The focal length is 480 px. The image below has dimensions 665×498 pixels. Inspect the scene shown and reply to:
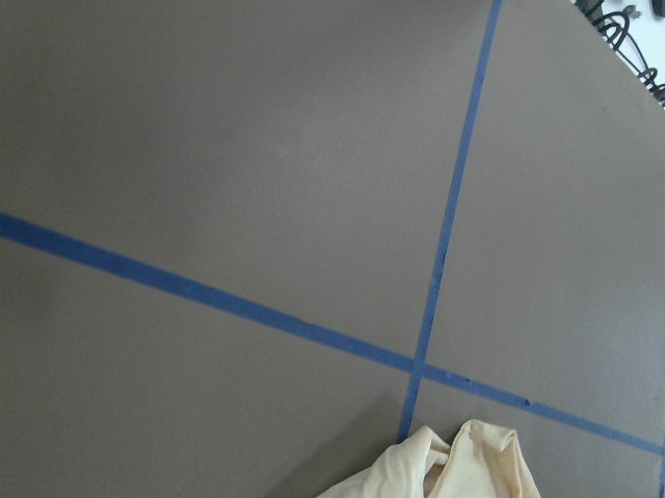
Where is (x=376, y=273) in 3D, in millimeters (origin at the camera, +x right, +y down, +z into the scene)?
(28, 14, 315)

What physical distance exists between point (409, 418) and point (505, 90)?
0.28 meters

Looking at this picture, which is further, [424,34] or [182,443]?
[424,34]

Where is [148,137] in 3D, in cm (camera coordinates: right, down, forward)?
(-9.2, -5.7, 24.0)

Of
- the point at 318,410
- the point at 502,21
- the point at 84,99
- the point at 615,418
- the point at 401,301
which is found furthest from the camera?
the point at 615,418

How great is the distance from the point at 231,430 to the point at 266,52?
0.21m

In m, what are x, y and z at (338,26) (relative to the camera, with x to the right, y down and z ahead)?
(0.003, -0.147, 0.314)

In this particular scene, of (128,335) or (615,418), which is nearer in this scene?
(128,335)

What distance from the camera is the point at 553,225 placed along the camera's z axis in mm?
436

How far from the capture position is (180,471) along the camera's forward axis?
233mm

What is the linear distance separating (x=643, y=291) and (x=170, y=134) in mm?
517

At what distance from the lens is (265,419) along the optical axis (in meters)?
0.26

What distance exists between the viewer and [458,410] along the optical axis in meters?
0.35

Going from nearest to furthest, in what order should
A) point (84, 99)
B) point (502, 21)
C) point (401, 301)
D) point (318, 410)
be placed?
point (84, 99) < point (318, 410) < point (401, 301) < point (502, 21)

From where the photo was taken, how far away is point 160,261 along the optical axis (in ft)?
0.78

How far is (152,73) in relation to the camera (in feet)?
0.80

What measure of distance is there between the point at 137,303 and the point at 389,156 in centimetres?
18.8

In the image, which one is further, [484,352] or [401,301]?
[484,352]

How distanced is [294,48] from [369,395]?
0.22m

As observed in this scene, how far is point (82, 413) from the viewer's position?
0.699 ft

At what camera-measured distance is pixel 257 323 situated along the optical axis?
264mm

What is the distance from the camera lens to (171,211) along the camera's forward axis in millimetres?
244

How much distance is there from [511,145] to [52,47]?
0.34m
